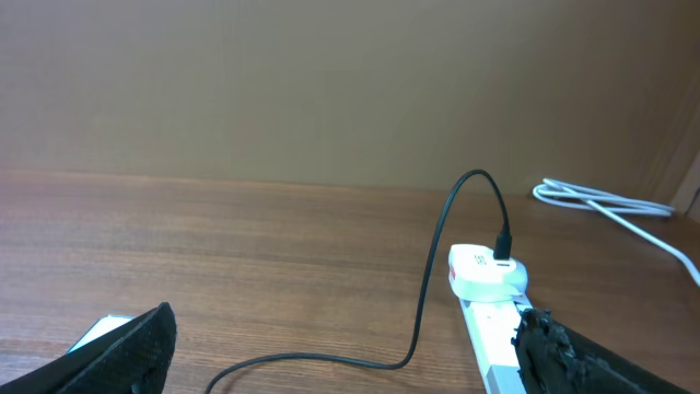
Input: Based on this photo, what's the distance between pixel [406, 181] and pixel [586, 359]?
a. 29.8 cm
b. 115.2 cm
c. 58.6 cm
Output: c. 58.6 cm
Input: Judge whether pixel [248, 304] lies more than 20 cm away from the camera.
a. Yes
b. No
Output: a. Yes
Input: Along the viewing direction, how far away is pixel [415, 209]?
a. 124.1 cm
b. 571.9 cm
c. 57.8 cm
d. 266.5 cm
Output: c. 57.8 cm
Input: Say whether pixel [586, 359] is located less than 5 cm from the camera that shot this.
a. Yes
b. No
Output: b. No
